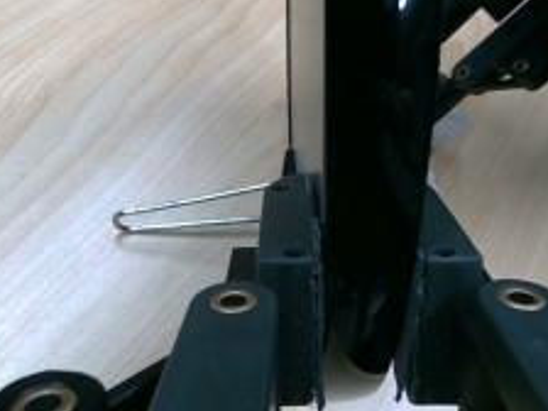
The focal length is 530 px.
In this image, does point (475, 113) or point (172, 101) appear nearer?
point (172, 101)

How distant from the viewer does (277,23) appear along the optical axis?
0.325 metres

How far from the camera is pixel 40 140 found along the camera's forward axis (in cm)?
24.3

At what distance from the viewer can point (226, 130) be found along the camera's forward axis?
26.5cm

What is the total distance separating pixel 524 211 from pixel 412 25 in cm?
22.5

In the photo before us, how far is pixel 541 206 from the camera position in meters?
0.268

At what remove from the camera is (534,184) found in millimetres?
278

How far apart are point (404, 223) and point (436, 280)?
0.034 feet

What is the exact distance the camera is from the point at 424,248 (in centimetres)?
8.5

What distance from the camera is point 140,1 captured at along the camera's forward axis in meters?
0.316

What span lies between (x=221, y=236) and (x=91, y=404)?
6.58 inches

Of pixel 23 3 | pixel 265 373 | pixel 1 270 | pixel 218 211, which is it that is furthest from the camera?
pixel 23 3

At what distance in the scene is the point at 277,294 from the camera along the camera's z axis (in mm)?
83

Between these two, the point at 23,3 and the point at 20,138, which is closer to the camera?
the point at 20,138

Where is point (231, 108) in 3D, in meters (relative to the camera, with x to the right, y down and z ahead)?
(-0.021, -0.049, 0.274)

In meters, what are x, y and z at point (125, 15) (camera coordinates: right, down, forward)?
(-0.082, -0.105, 0.305)

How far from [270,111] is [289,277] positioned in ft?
0.672
